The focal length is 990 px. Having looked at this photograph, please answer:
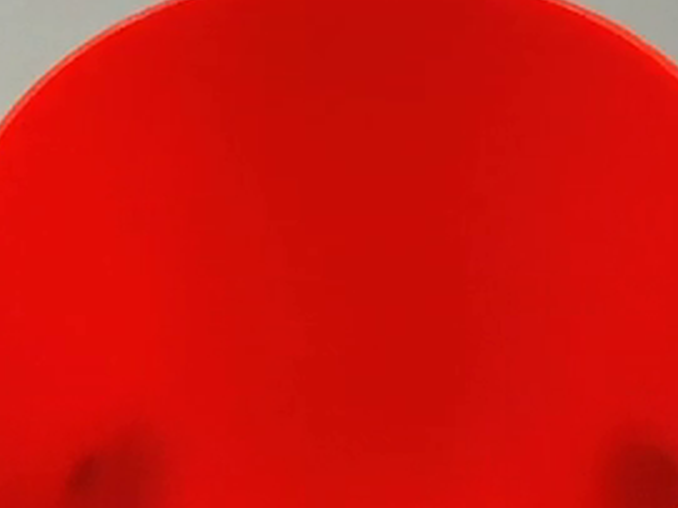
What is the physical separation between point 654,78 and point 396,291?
0.175 feet

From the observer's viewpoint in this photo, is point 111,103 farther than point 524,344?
No

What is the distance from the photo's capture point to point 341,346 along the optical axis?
152 millimetres

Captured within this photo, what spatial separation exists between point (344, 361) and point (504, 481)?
0.108 feet

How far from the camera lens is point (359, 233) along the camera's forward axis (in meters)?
0.14

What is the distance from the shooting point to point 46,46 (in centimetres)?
48.9

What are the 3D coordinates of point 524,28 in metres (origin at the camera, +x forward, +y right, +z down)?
(0.117, 0.022, -0.027)

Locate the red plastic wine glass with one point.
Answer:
(351, 341)

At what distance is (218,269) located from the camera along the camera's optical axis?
0.14 meters

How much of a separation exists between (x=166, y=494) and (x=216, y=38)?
0.211ft

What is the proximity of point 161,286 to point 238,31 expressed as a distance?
0.03 meters

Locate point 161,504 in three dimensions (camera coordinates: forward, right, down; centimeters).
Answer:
(14.0, -2.5, 3.6)

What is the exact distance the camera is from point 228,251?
0.447 feet

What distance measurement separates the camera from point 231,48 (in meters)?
0.12

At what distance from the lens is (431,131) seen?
0.426 ft

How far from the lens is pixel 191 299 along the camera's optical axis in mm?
136

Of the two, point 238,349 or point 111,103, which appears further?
point 238,349
